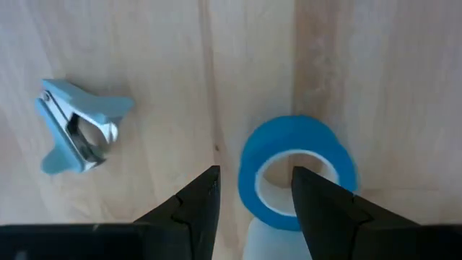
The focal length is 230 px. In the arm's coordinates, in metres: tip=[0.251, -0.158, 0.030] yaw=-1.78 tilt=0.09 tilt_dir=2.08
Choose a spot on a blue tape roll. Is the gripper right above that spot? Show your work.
Blue tape roll: pixel (291, 131)
Spot straight below the gripper: (254, 157)
Error right in the picture ~ 0.019 m
Error up in the picture ~ 0.013 m
Picture right, in the arm's axes = (cos(yaw), sin(yaw)) = (cos(-1.78), sin(-1.78)) = (-0.208, -0.978)
Picture up, in the arm's axes = (-sin(yaw), cos(yaw)) = (0.978, -0.208)
Move = error right * picture right + error up * picture up = 0.019 * (-0.208, -0.978) + 0.013 * (0.978, -0.208) = (0.009, -0.021) m
Goal = tip + move = (0.251, -0.158) + (0.009, -0.021) = (0.260, -0.179) m
Length of the move = sqrt(0.009**2 + (-0.021)**2) = 0.023 m
Lined up (within 0.02 m)? 0.023 >= 0.02, so no
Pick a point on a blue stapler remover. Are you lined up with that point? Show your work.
Blue stapler remover: pixel (76, 127)
Spot straight below the gripper: (254, 157)
Error right in the picture ~ -0.105 m
Error up in the picture ~ 0.009 m
Picture right, in the arm's axes = (cos(yaw), sin(yaw)) = (cos(-1.78), sin(-1.78)) = (-0.208, -0.978)
Picture up, in the arm's axes = (-sin(yaw), cos(yaw)) = (0.978, -0.208)
Move = error right * picture right + error up * picture up = -0.105 * (-0.208, -0.978) + 0.009 * (0.978, -0.208) = (0.031, 0.101) m
Goal = tip + move = (0.251, -0.158) + (0.031, 0.101) = (0.282, -0.057) m
Length of the move = sqrt(0.031**2 + 0.101**2) = 0.106 m
Lined up (within 0.02 m)? 0.106 >= 0.02, so no
